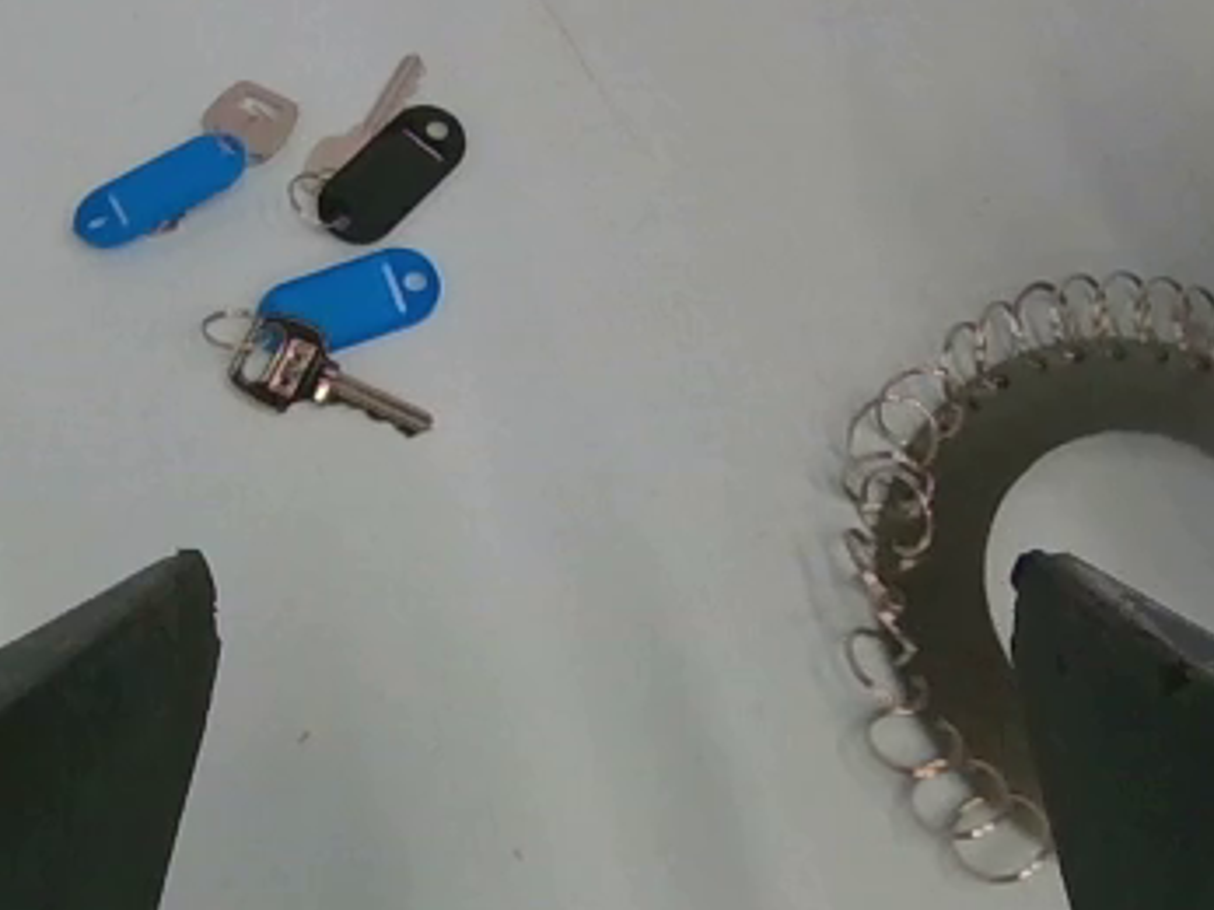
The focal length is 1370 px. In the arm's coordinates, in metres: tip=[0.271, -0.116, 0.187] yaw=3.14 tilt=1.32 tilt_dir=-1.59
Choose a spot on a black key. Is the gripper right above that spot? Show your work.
Black key: pixel (397, 166)
Spot straight below the gripper: (572, 831)
Gap right in the image ≈ -0.049 m
Gap up in the image ≈ 0.172 m
Image right, in the arm's axes = (cos(yaw), sin(yaw)) = (cos(3.14), sin(3.14)) = (-1.000, 0.002)
Image up, in the arm's axes = (-sin(yaw), cos(yaw)) = (-0.002, -1.000)
Move = gap right * image right + gap up * image up = -0.049 * (-1.000, 0.002) + 0.172 * (-0.002, -1.000) = (0.049, -0.172) m
Goal = tip + move = (0.271, -0.116) + (0.049, -0.172) = (0.320, -0.288) m
Distance to move = sqrt(0.049^2 + (-0.172)^2) = 0.179 m
Lined up (within 0.02 m)? 0.179 >= 0.02, so no
